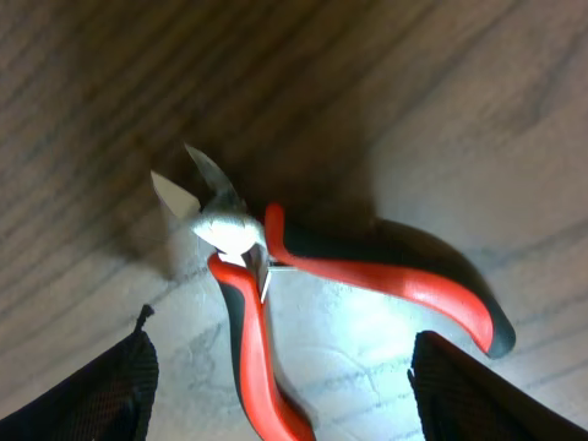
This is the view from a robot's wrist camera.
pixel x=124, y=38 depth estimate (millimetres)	89
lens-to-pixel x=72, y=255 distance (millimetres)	108
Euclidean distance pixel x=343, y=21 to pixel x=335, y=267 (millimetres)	58
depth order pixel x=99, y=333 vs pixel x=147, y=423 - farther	pixel x=99, y=333
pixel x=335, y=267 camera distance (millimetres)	99
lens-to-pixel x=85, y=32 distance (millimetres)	88
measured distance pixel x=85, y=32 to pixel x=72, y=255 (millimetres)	58
